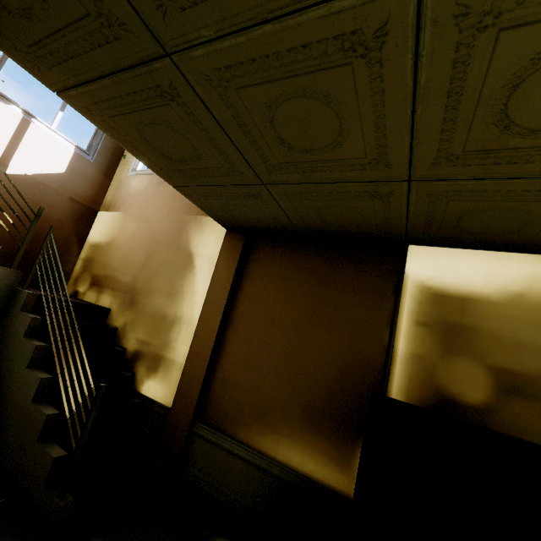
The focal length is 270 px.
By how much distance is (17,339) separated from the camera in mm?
2773

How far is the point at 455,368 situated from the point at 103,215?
527 centimetres

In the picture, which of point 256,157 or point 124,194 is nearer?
point 256,157

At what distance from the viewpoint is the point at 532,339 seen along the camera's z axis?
1.91 meters

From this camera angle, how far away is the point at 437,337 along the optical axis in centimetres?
214

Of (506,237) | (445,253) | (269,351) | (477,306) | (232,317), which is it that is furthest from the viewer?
(232,317)

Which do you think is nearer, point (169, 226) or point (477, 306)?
point (477, 306)

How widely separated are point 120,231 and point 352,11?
4.34 metres

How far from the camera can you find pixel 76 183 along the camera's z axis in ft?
14.4

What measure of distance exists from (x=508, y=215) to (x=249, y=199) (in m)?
1.83

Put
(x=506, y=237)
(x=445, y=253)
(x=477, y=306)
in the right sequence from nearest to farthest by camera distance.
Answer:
(x=506, y=237), (x=477, y=306), (x=445, y=253)

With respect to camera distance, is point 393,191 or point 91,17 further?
point 393,191

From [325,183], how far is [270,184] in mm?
435

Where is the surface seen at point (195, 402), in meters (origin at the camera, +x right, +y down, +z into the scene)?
(-0.77, 1.36, 2.78)

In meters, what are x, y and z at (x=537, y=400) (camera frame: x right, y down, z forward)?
(1.78, 0.87, 1.81)

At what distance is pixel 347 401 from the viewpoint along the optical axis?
7.44ft

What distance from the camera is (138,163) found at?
15.6 feet

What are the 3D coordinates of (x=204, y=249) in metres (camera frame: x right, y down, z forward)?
(-0.85, -0.26, 3.46)

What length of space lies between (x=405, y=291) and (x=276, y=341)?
127cm

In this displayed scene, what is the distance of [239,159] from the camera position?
6.04 ft

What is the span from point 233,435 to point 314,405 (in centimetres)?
85

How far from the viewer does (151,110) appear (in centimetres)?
159

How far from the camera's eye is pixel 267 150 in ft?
5.51
